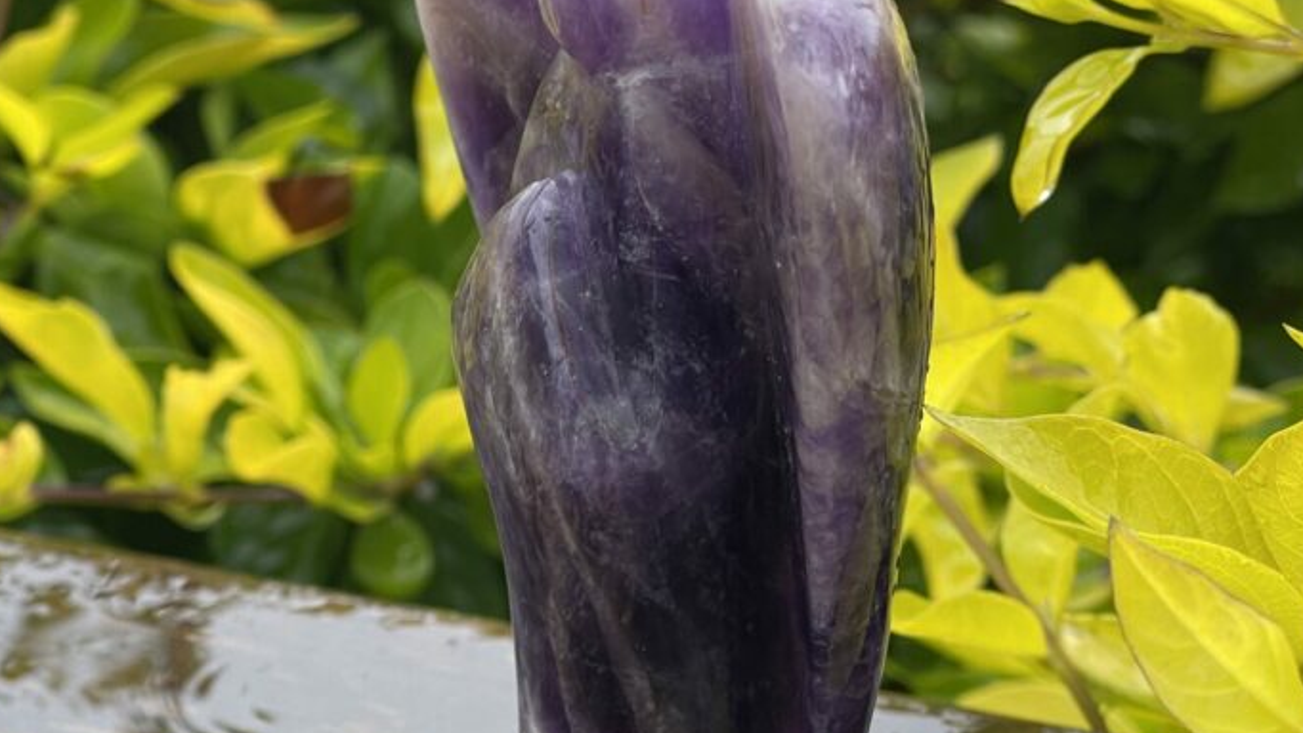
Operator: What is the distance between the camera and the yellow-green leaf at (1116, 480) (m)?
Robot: 0.345 m
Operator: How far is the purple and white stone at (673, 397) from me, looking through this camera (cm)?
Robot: 33.7 cm
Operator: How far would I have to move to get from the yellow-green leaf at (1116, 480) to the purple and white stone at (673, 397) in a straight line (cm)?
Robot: 4.4 cm
